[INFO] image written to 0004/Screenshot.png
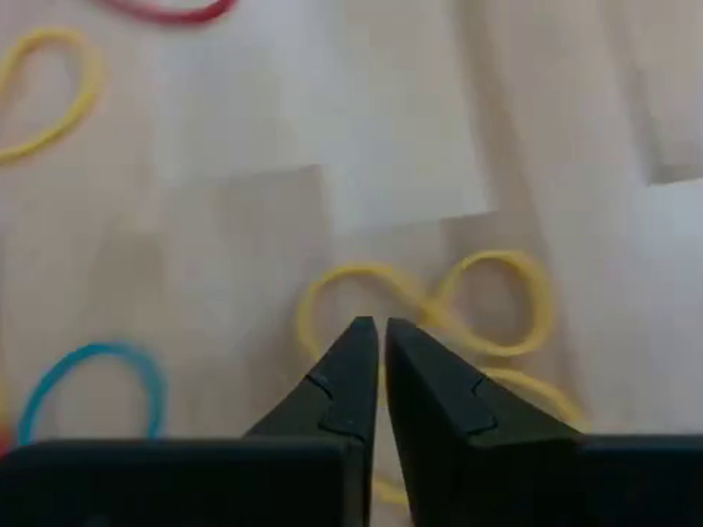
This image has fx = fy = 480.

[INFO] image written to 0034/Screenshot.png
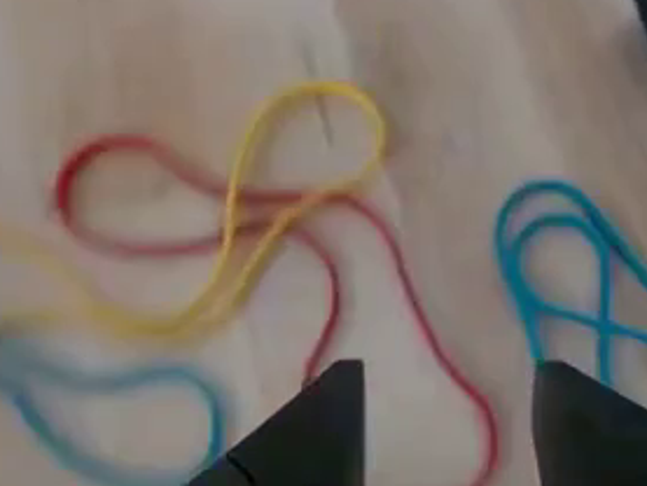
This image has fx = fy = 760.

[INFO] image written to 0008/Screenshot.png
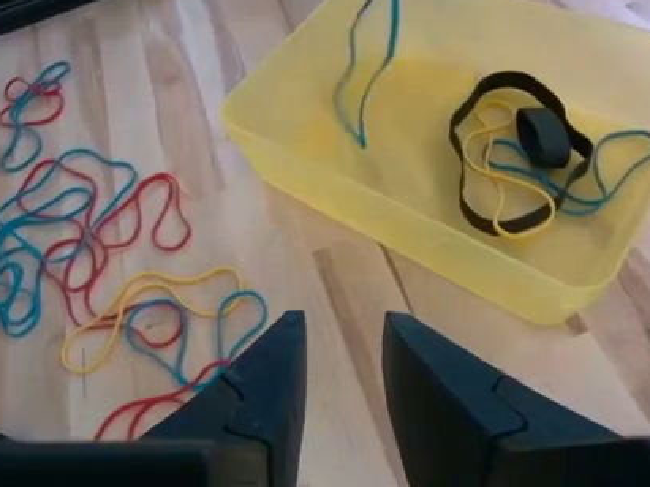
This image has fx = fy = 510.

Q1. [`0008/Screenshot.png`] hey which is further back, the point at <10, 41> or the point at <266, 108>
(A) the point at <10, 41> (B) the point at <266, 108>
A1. (A)

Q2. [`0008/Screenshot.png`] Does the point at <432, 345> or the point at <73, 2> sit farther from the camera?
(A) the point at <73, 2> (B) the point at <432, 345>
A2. (A)

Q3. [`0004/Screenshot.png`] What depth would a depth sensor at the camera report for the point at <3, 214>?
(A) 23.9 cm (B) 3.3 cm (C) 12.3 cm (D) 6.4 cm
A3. (C)

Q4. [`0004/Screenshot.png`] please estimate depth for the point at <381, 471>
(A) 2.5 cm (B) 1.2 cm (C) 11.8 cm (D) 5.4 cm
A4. (C)

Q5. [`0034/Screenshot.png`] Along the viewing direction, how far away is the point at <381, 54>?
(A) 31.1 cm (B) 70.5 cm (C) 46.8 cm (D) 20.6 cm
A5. (D)

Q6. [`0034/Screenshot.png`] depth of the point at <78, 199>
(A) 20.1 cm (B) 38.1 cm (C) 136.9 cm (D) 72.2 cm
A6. (A)

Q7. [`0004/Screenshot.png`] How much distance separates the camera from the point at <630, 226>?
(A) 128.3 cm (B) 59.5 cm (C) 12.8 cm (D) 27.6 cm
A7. (C)

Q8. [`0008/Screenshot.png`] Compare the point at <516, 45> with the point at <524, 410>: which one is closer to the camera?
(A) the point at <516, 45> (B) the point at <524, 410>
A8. (B)

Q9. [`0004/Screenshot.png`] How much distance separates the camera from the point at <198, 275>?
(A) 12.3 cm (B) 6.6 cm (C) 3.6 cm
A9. (A)

